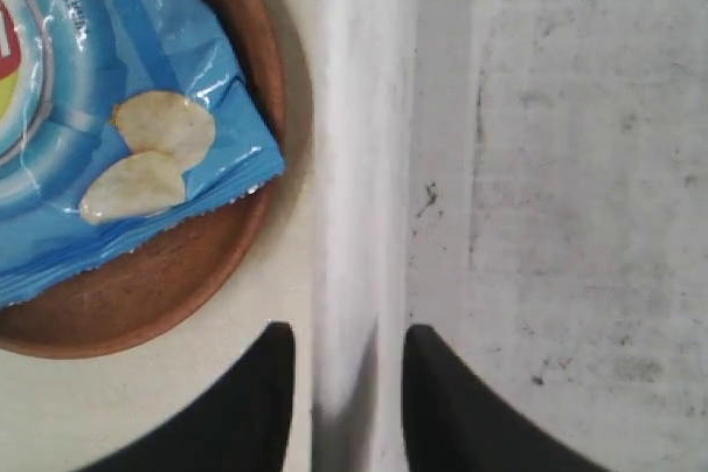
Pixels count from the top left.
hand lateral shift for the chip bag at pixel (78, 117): 0.062 m left
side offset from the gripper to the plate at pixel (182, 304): 0.044 m left
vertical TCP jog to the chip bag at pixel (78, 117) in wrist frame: 0.048 m up
